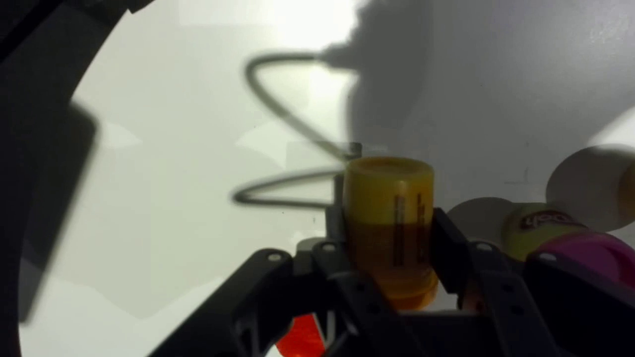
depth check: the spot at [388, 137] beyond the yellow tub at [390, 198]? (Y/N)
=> Y
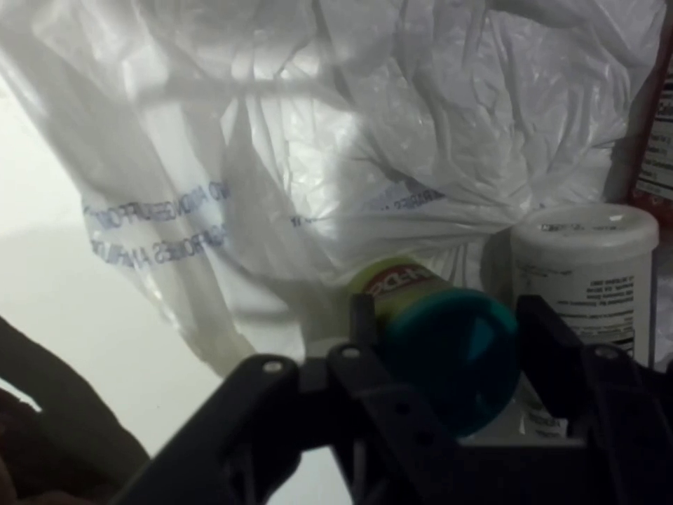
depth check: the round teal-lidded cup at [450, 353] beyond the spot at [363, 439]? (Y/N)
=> Y
